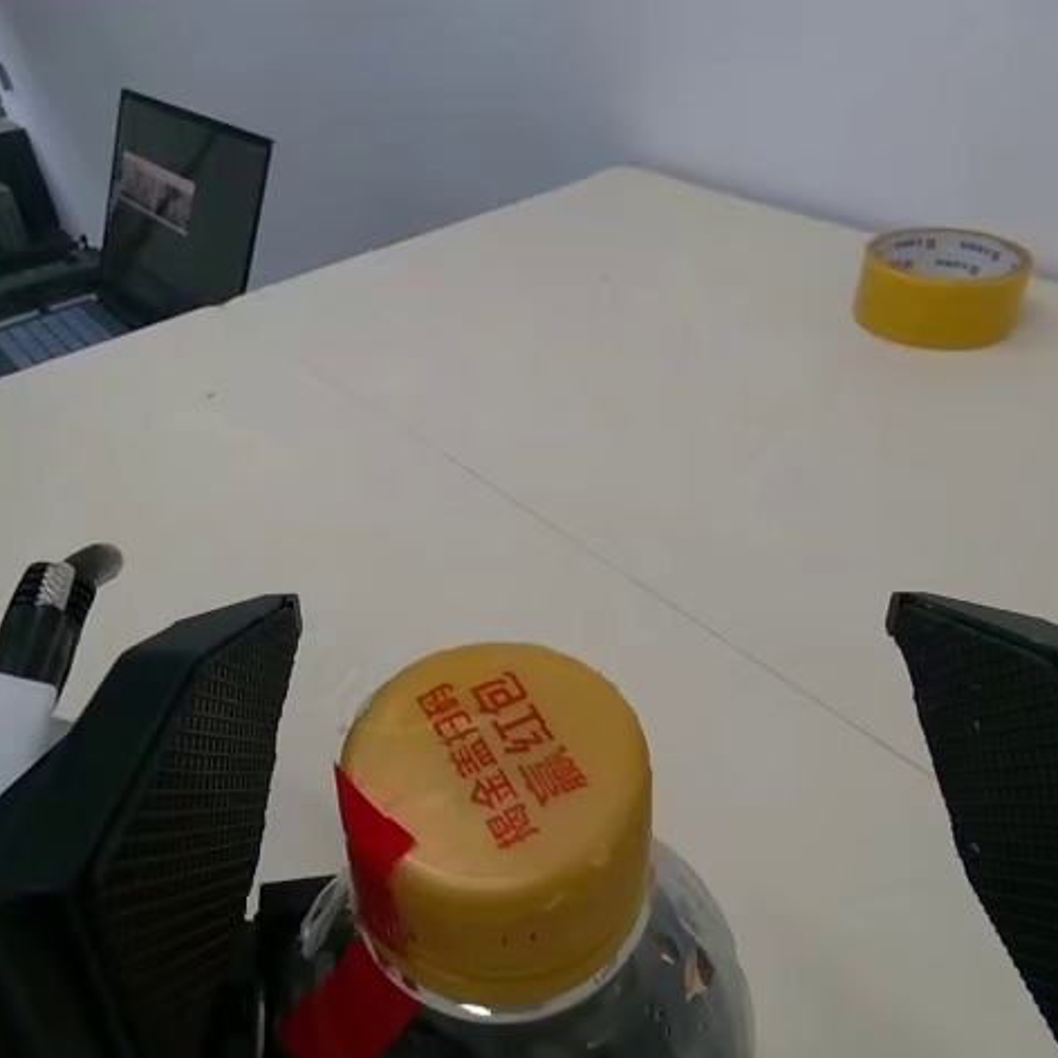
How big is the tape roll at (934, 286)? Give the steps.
Actual size ≈ 9.0 cm
Endpoints: (863, 272), (1021, 304)
Size in the image = sqrt((1021 - 863)^2 + (304 - 272)^2) = 161 px
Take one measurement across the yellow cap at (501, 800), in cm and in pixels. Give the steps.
Actual size ≈ 3.5 cm
Endpoints: (474, 647), (538, 1002)
Size in the image = sqrt((538 - 474)^2 + (1002 - 647)^2) = 361 px
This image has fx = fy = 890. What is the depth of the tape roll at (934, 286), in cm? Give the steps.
Distance = focal length * actual size / size in the image = 890 * 9.0 / 161 = 49.8 cm
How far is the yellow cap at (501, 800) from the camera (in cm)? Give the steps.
Distance = focal length * actual size / size in the image = 890 * 3.5 / 361 = 8.6 cm
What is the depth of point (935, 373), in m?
0.493
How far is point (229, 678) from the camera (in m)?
0.082
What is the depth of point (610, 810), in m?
0.081
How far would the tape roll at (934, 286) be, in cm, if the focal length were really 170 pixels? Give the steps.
Distance = focal length * actual size / size in the image = 170 * 9.0 / 161 = 9.5 cm
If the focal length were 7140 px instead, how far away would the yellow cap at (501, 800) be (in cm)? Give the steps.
Distance = focal length * actual size / size in the image = 7140 * 3.5 / 361 = 69.2 cm
